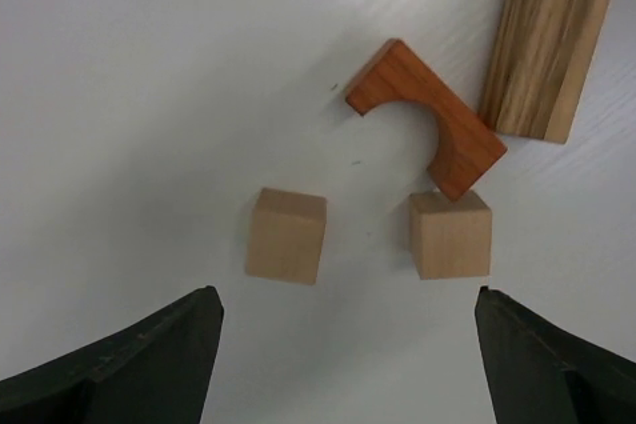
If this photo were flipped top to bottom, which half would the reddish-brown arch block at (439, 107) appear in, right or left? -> Right.
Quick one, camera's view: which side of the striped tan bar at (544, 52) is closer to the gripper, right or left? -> Left.
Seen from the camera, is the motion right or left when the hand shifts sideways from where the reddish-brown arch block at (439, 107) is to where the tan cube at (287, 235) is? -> Left.
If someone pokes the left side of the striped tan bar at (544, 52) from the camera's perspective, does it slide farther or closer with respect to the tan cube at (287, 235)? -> Farther.
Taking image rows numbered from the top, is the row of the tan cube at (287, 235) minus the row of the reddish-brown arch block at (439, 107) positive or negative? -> Positive.
